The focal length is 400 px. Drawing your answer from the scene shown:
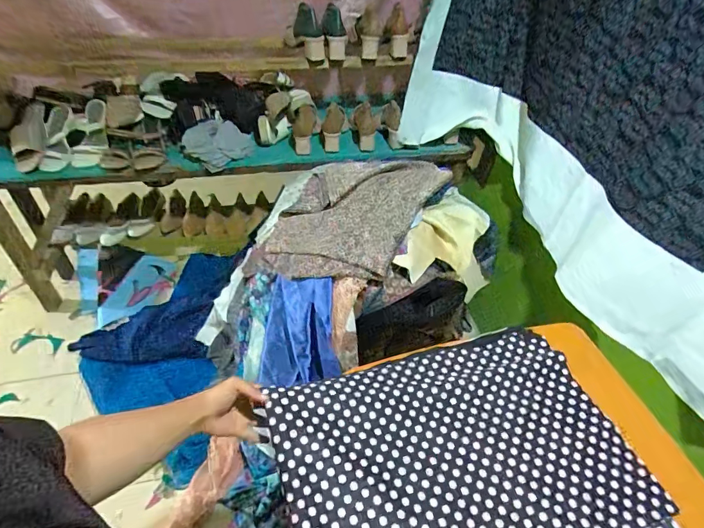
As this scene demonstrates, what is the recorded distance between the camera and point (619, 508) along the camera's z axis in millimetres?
546

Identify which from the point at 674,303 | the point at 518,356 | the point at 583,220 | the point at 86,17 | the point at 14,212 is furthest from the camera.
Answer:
the point at 14,212

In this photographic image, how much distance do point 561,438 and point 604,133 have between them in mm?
628

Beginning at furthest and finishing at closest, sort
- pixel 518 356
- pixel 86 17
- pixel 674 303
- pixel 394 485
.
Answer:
pixel 86 17
pixel 674 303
pixel 518 356
pixel 394 485

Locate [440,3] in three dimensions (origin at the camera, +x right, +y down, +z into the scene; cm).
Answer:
(22.6, -66.0, 102.5)

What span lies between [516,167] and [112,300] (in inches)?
59.34

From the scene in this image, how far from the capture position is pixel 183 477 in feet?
3.90

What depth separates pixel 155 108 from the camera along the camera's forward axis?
49.59 inches

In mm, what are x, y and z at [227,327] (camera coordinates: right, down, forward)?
(-440, 223, 1423)

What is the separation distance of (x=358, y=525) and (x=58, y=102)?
51.85 inches

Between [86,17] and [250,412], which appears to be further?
[86,17]

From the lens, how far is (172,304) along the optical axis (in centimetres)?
151.0

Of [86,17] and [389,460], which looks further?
[86,17]

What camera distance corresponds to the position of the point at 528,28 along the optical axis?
1.05 metres

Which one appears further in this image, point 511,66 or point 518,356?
point 511,66

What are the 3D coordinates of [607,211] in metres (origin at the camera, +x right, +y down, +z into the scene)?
(0.537, -0.112, 0.851)

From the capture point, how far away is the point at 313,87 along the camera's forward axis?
1.46m

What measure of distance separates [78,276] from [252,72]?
1148mm

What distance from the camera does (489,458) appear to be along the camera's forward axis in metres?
0.59

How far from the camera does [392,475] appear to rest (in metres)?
0.56

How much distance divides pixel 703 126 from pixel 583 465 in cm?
53.6

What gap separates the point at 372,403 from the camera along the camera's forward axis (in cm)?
61.6

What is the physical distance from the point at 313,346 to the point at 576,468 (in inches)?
24.71
